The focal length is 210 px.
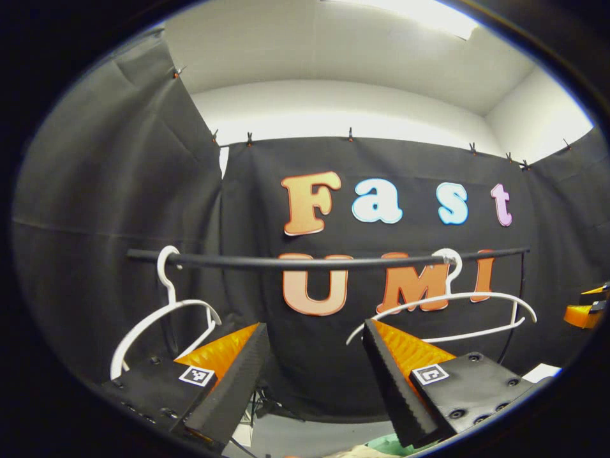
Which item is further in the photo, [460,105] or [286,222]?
[460,105]

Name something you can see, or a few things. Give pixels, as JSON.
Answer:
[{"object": "hanger", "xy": [446, 312]}]

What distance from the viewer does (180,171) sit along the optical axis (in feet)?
2.280

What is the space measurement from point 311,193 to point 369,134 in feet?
2.047

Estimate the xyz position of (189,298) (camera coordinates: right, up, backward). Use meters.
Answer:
(-0.448, -0.299, -0.651)

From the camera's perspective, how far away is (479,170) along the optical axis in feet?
2.763

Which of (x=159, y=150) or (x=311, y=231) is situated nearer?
(x=159, y=150)

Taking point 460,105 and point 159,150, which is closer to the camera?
point 159,150

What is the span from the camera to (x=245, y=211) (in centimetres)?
101.8

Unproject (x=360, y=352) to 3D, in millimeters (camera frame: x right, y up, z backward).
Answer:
(259, -668, -782)

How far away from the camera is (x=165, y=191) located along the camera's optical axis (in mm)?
587

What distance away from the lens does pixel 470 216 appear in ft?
2.558

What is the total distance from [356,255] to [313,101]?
5.439 ft

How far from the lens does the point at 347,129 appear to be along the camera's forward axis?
1.148 m

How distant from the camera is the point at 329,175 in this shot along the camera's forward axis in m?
0.994

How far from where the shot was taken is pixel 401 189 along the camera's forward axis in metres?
0.902

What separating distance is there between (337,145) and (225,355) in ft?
3.917

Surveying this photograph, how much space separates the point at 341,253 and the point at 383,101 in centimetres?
183.8
